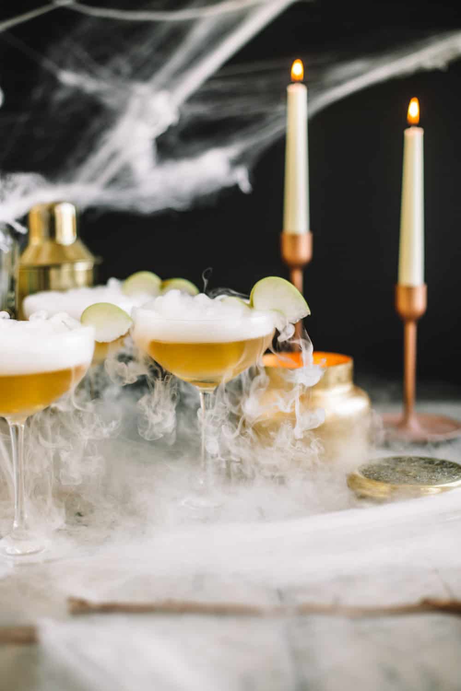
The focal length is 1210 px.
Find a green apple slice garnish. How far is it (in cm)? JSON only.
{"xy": [279, 298], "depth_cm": 94.4}
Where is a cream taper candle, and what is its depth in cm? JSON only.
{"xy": [412, 203], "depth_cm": 110.9}
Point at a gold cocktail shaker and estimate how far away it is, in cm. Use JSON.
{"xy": [54, 253], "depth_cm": 117.1}
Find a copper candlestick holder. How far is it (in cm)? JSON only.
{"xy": [296, 261], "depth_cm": 110.2}
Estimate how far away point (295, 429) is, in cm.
98.3
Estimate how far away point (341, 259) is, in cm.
135.9
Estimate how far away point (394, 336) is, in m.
1.376
